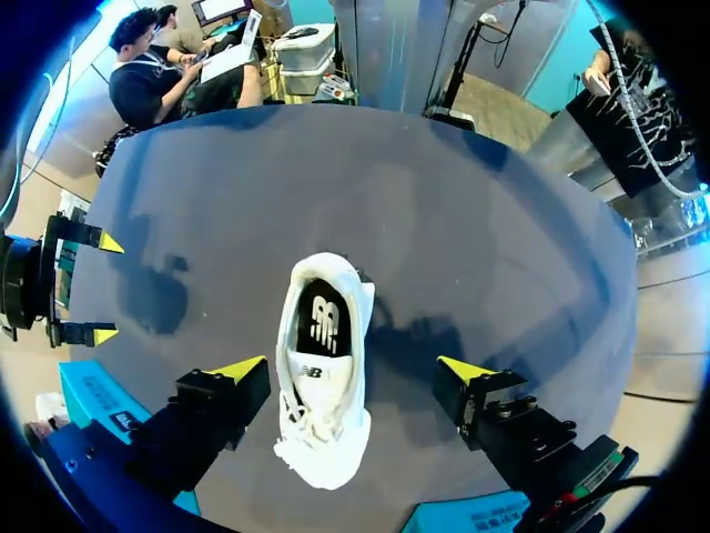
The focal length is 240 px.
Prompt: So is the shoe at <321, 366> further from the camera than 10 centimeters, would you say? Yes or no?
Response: Yes

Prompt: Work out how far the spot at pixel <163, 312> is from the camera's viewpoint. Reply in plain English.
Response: Its depth is about 29.3 centimeters.

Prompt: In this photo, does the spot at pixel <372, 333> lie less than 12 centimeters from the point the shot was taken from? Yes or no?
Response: No

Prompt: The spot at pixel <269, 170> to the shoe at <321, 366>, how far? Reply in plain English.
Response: 29.7 centimeters

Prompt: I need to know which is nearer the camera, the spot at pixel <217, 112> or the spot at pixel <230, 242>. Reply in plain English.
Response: Going with the spot at pixel <230, 242>.

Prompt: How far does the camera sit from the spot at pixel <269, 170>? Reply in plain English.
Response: About 32.7 centimeters from the camera.

